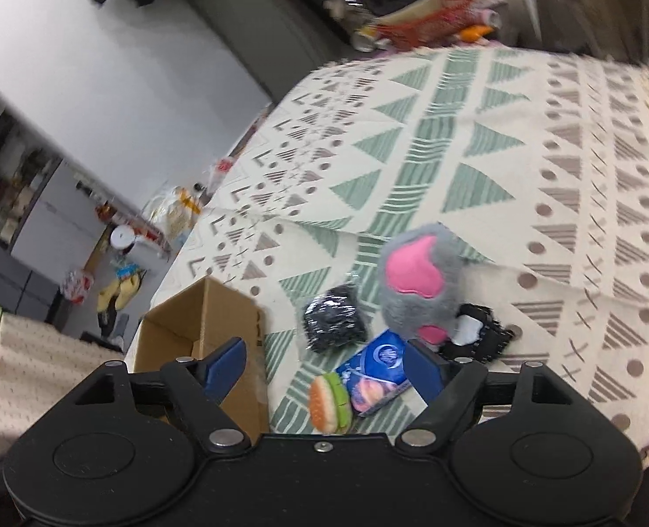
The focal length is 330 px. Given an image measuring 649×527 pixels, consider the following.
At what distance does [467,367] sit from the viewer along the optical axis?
8.6 centimetres

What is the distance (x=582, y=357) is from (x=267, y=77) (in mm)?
1739

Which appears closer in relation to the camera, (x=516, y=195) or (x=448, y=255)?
(x=448, y=255)

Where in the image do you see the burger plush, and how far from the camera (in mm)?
(329, 403), 254 mm

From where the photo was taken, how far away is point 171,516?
3.4 cm

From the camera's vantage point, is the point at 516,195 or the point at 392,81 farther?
the point at 392,81

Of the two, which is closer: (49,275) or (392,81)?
(392,81)

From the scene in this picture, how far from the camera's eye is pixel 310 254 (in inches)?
16.09

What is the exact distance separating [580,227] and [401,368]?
0.712ft

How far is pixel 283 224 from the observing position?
44.8 cm

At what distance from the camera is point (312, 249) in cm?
40.9

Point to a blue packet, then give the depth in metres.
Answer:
[377,376], 0.263 metres

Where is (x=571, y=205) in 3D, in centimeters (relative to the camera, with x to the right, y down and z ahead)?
(24.5, -5.8, 25.4)

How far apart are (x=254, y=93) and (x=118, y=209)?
955mm

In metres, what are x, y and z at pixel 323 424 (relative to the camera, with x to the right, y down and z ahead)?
(0.000, 0.136, 0.253)

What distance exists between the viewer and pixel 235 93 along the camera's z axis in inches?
58.28

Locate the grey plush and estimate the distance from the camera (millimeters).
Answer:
[419,284], 235 millimeters

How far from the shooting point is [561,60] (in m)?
0.32

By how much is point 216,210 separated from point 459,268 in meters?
0.47

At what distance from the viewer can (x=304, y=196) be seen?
0.48m
